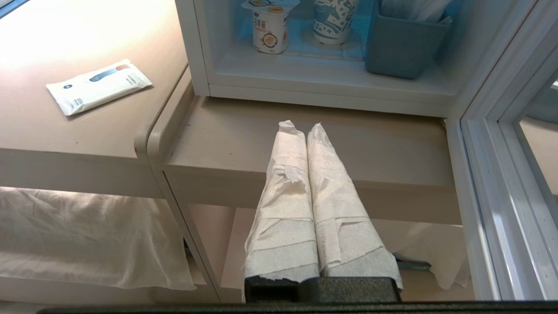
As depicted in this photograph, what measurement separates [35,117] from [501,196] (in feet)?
1.809

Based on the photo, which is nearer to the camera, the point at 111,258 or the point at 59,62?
the point at 59,62

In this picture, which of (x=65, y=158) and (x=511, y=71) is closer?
(x=511, y=71)

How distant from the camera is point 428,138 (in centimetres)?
38.4

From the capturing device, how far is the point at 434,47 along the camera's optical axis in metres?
0.336

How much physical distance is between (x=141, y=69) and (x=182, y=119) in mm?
157

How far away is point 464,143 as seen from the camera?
0.319m

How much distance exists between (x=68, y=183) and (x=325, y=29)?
430 mm

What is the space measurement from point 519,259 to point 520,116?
159mm

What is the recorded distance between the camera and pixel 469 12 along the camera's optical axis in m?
0.336

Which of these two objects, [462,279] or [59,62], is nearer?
[59,62]

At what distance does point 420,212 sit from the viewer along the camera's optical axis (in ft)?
1.263

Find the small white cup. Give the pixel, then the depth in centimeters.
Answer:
(269,26), 37.8 centimeters

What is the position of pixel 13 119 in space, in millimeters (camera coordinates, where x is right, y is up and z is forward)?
(-356, 50, 383)

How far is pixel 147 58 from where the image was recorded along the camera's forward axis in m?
0.496

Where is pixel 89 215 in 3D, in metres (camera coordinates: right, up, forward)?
(-0.453, -0.141, 0.679)

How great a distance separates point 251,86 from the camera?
388 millimetres

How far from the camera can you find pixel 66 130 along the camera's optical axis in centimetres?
37.1
